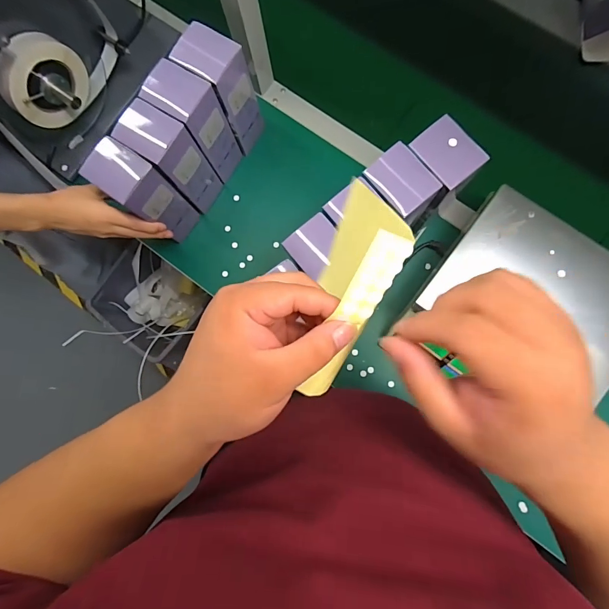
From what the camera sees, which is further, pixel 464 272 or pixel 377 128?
pixel 377 128

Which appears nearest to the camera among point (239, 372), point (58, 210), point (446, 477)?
point (239, 372)

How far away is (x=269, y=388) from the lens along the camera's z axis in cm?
21.6

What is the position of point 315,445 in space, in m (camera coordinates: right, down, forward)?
(0.009, 0.118, 0.312)

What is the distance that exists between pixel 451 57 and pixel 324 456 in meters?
0.85

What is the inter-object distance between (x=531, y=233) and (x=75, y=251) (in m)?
0.99

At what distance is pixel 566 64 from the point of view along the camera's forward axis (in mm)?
678

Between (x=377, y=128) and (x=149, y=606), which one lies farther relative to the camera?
(x=377, y=128)

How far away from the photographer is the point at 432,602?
210 mm

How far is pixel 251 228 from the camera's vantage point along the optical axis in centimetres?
67.2

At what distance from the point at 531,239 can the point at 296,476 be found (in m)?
0.48

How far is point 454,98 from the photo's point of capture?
71.2 cm

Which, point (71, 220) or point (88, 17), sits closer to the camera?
point (71, 220)

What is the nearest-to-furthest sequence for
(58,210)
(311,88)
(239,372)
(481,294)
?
(481,294) → (239,372) → (58,210) → (311,88)

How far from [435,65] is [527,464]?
2.894 feet

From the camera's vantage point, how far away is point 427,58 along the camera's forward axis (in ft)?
2.68

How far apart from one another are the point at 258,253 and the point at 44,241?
551mm

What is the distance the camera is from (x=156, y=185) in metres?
0.51

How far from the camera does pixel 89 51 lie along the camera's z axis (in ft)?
2.08

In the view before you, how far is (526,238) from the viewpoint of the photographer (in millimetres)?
539

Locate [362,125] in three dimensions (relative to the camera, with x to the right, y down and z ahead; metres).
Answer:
(0.123, -0.382, 0.793)

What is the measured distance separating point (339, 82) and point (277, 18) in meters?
0.17

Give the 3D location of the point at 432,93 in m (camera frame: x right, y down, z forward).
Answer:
(0.251, -0.413, 0.730)
